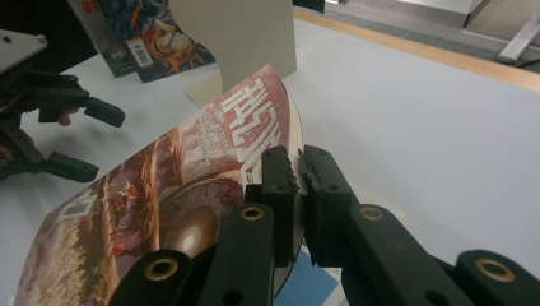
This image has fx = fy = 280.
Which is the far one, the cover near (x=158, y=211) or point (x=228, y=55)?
Point (x=228, y=55)

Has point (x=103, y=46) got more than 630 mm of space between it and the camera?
No

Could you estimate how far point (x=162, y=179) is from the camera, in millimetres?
178 mm

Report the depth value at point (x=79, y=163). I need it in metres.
0.256 m

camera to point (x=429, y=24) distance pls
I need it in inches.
60.5 in

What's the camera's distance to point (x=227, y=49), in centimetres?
29.1 cm

